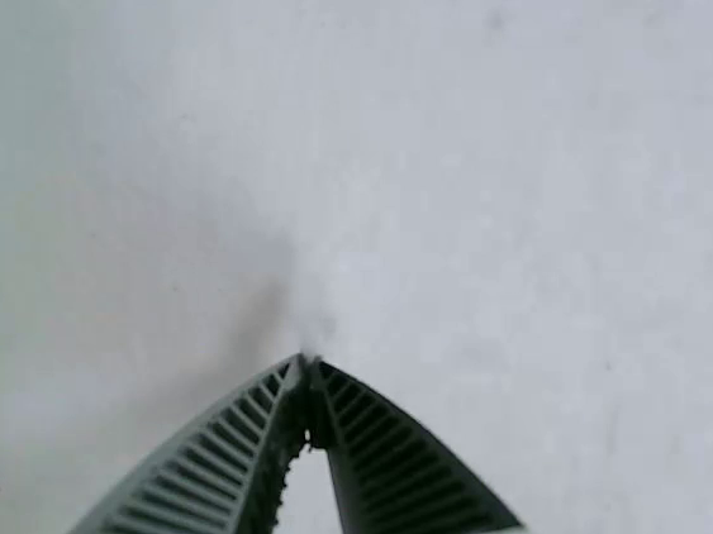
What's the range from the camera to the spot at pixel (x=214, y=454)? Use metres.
0.097
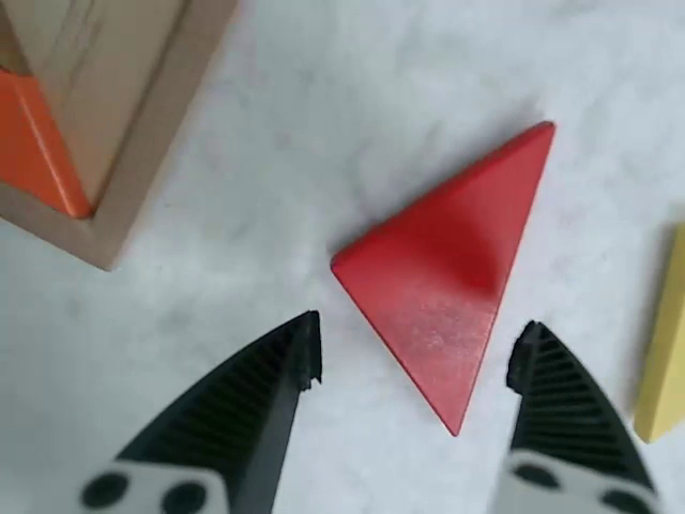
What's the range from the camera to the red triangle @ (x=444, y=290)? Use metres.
0.150
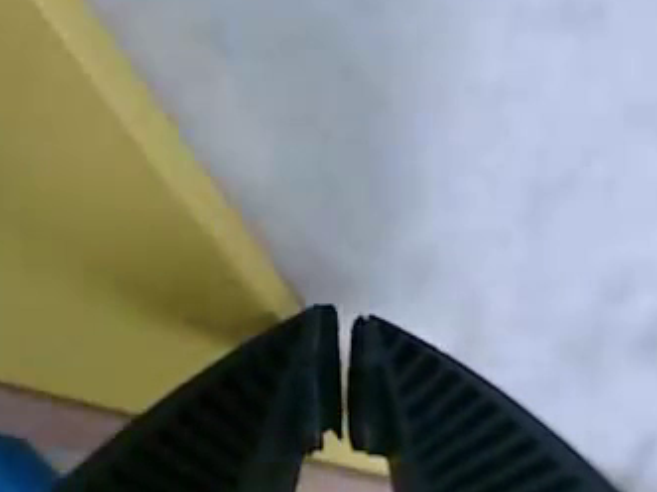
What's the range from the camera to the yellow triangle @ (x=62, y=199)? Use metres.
0.132
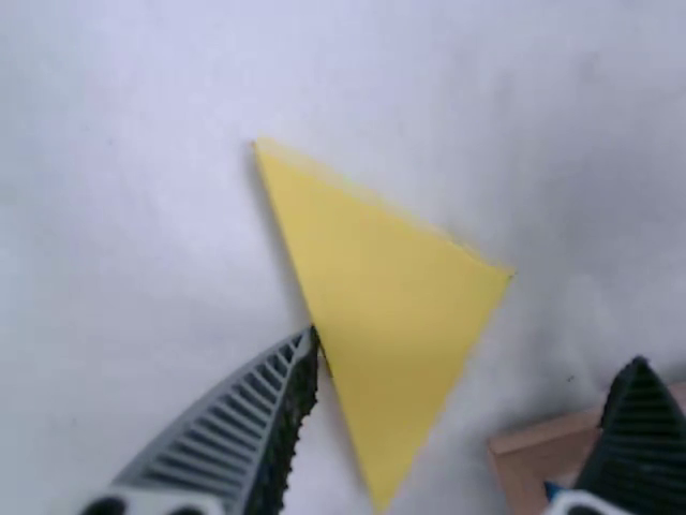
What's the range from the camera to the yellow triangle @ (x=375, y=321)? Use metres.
0.128
